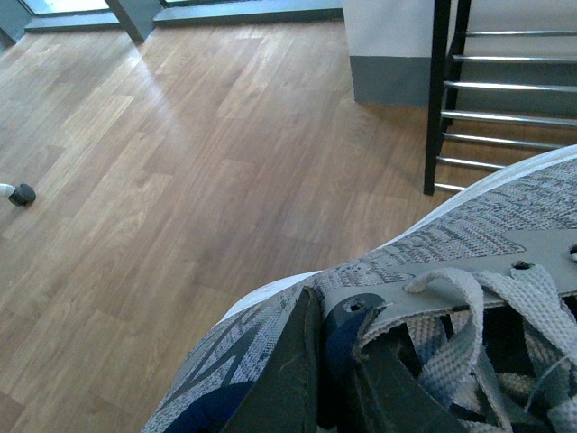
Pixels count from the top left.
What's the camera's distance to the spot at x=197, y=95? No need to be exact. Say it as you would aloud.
one hundred four centimetres

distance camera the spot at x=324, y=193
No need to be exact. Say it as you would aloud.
seventy-two centimetres

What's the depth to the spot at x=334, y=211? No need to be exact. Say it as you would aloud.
sixty-eight centimetres

